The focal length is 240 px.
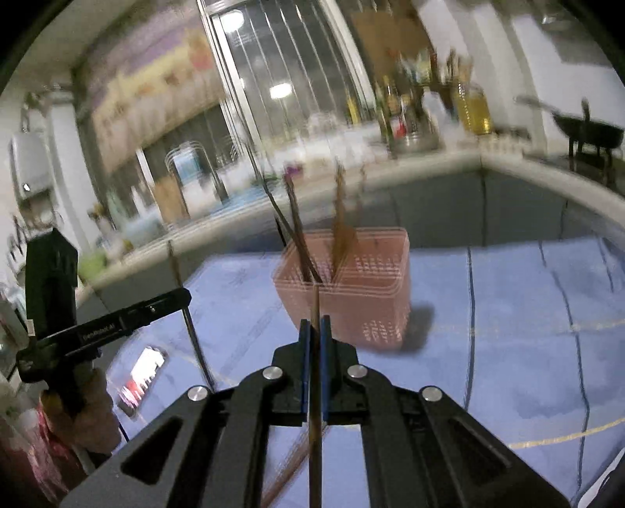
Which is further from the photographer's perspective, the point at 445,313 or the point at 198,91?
the point at 198,91

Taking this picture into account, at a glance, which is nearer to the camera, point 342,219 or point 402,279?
point 402,279

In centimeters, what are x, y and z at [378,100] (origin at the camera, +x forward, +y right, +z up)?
(103.4, 34.2, 89.8)

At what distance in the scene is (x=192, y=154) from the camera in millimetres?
1102

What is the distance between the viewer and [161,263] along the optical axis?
817 millimetres

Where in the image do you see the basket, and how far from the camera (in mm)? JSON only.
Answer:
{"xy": [363, 296], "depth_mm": 251}

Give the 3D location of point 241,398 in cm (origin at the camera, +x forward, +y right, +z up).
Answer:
(6.7, -2.4, -4.3)

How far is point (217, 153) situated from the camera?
118.0 centimetres

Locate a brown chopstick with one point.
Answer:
(315, 430)

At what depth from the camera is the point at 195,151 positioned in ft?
3.643

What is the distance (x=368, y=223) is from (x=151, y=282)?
905 mm

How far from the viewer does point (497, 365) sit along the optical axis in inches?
7.82

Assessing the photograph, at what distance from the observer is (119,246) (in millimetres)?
1025

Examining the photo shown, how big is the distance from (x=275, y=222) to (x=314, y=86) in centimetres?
101.0

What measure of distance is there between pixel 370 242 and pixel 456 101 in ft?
3.112

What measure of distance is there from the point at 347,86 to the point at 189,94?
36.62 inches

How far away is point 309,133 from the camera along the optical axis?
108.5 centimetres

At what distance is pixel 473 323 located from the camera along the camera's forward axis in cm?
26.3

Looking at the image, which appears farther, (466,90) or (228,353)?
(466,90)
